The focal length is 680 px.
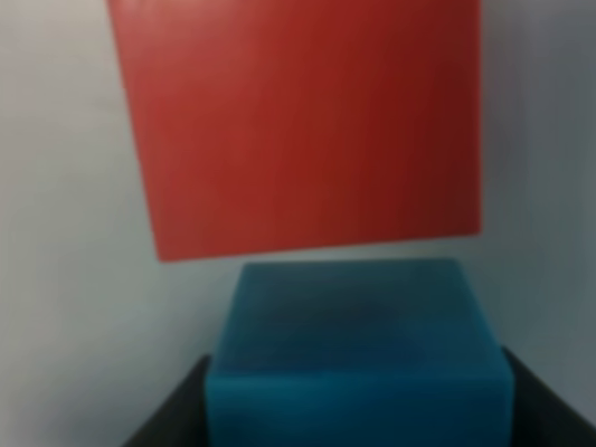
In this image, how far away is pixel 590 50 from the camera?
11.5cm

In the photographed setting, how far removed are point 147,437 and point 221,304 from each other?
0.03 m

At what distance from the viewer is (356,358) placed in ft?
0.32

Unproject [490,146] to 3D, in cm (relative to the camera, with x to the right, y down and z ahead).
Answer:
(3.5, -1.4, 12.2)

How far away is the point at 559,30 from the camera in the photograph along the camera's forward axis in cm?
11.4

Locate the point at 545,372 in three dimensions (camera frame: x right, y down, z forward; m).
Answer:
(0.050, 0.030, 0.136)

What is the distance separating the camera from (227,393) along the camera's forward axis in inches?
3.69

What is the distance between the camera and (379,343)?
0.10 m

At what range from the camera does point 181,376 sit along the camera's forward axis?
13.3cm

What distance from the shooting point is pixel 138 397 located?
0.11m

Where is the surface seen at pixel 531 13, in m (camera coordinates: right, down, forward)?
(0.039, -0.035, 0.113)

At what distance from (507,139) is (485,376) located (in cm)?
4.6

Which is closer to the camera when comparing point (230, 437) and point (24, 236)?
point (230, 437)

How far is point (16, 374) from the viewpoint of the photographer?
13.1cm

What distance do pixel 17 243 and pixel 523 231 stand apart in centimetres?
9.1

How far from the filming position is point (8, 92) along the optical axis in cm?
11.4

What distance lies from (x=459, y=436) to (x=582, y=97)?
62 mm

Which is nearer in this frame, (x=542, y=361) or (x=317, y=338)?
(x=317, y=338)

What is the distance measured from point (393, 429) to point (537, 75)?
0.212 ft

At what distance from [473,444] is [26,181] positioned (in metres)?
0.08

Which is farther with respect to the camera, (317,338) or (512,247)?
(512,247)
